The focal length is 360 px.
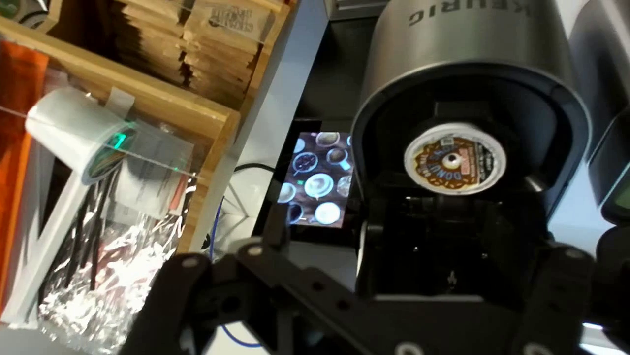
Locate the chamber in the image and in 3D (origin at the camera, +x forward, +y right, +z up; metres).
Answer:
[394,147], at (0.218, 0.046, 0.019)

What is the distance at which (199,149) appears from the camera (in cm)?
26.7

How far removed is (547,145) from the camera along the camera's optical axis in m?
0.194

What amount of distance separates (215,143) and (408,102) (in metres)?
0.122

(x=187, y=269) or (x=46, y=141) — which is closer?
(x=187, y=269)

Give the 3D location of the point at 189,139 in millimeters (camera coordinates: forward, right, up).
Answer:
(264, -93, 29)

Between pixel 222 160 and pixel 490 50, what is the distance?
0.553ft

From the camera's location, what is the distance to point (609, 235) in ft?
1.095

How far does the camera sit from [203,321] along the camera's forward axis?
10.6 cm

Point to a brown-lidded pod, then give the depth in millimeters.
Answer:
(455, 170), 198 millimeters

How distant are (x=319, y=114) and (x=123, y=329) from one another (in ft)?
0.788

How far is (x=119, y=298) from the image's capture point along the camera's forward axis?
28.2cm

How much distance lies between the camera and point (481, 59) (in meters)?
0.153

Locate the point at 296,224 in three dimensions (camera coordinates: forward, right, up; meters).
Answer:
(0.269, -0.016, -0.034)

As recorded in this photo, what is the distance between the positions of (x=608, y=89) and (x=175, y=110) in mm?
367

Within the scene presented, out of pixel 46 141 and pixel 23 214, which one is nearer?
pixel 46 141

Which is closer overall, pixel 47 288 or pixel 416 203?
pixel 416 203

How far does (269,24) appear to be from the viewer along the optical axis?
1.040 feet

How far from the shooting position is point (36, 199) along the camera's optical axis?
264 mm
